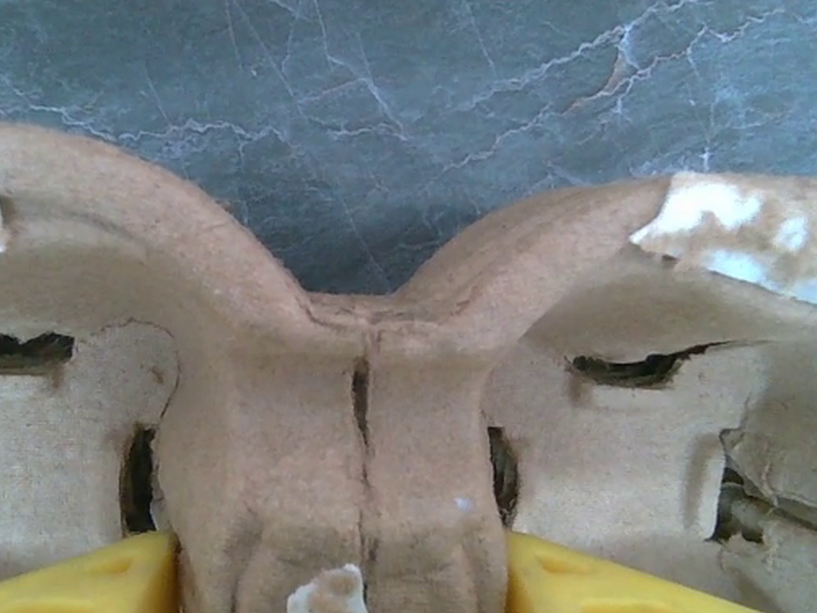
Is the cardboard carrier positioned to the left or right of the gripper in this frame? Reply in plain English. My answer: left.
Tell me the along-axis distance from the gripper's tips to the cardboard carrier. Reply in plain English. The cardboard carrier: 0.5 inches.
